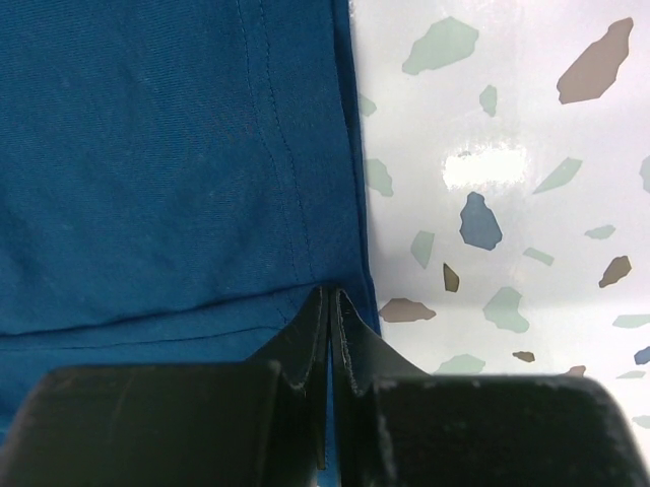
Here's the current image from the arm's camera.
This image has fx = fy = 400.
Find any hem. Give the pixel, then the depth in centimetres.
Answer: (315, 152), 12.6 centimetres
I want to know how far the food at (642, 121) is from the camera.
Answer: not in frame
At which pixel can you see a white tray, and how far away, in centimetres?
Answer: not visible
